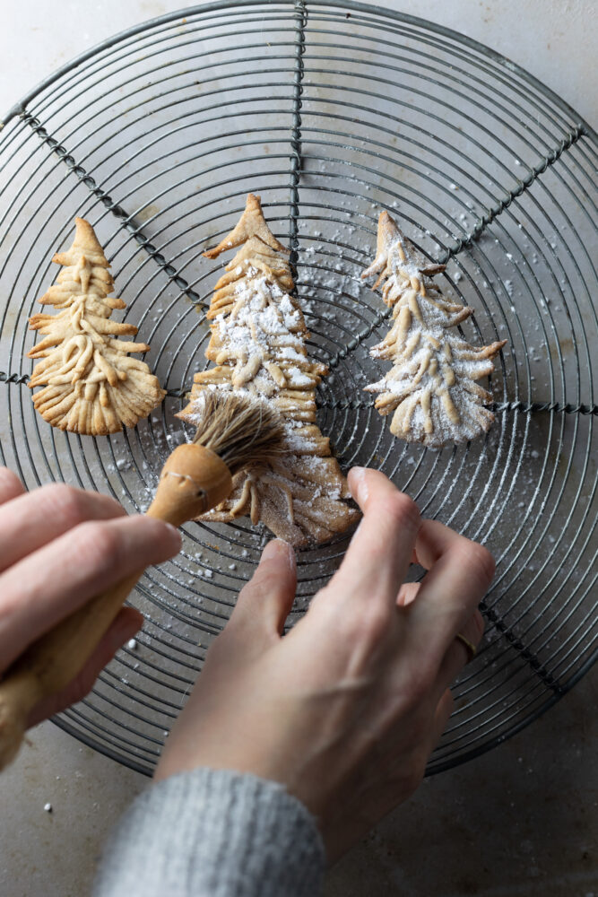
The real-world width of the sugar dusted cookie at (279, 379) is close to 65 mm.
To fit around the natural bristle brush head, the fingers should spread 40 mm.
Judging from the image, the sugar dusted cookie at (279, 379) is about 150 mm long.
